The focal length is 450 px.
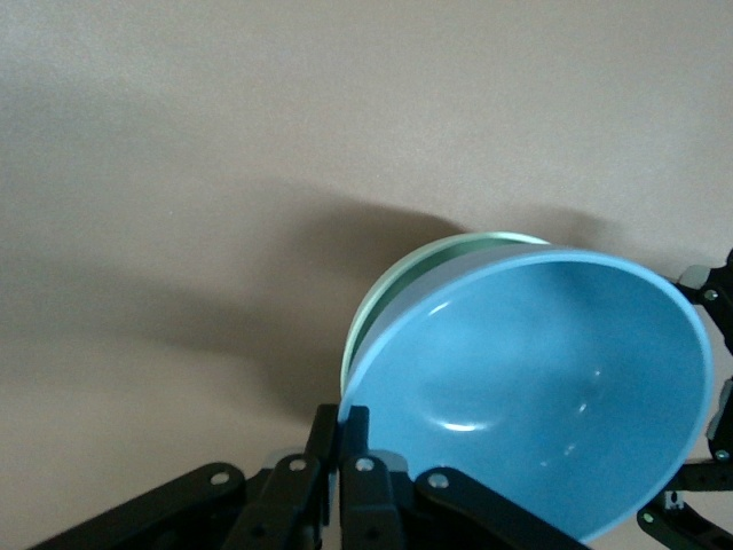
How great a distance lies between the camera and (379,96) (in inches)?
8.58

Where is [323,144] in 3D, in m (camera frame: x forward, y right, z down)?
(0.219, -0.023, -0.067)

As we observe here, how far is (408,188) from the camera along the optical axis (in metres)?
0.232

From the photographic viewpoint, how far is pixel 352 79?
214 mm

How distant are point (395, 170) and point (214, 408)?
16.3cm

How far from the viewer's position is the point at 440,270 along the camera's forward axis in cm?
14.5

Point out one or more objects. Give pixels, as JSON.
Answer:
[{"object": "pale sage-green bowl", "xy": [426, 267]}]

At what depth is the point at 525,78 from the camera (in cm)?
22.8

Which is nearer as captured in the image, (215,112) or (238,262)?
(215,112)

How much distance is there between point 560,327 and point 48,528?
0.291 m

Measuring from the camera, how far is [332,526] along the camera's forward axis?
26.3 cm

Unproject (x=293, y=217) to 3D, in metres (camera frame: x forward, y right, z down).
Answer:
(0.226, -0.039, -0.032)

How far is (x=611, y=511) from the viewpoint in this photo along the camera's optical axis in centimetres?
16.2

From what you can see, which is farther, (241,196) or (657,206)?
(657,206)

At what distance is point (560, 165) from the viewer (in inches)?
9.61

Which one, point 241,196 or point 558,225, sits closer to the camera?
point 241,196

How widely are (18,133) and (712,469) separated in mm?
342

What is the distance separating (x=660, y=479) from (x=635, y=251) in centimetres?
15.3
